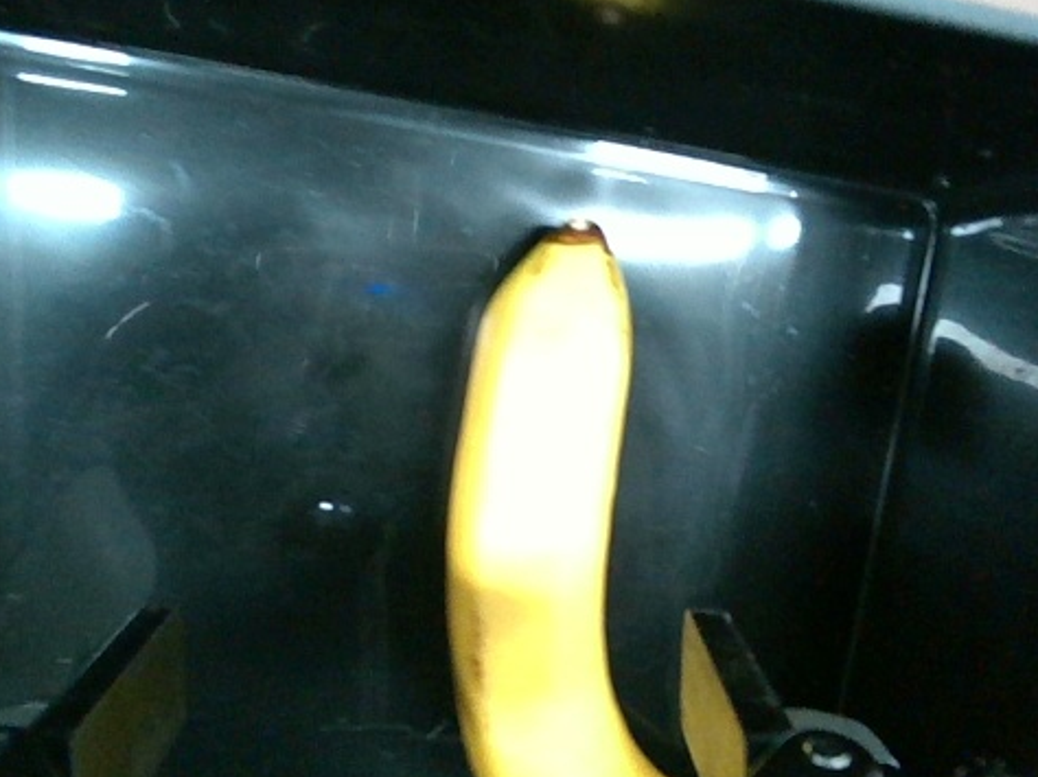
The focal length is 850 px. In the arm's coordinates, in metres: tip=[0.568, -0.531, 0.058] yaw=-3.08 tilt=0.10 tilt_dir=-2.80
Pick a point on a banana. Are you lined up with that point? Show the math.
Banana: at (559, 767)
Going straight down, the gripper lands at: (424, 556)
Error right in the image ≈ 0.030 m
Error up in the image ≈ -0.039 m
Image right, in the arm's axes = (cos(yaw), sin(yaw)) = (cos(-3.08), sin(-3.08)) = (-0.998, -0.062)
Image up, in the arm's axes = (-sin(yaw), cos(yaw)) = (0.062, -0.998)
Move = error right × image right + error up × image up = 0.030 × (-0.998, -0.062) + (-0.039) × (0.062, -0.998) = (-0.032, 0.037) m
Goal = tip + move = (0.568, -0.531) + (-0.032, 0.037) = (0.536, -0.494) m
Distance to move = √((-0.032)² + 0.037²) = 0.049 m
Lined up (within 0.02 m)? 0.049 ≥ 0.02, so no
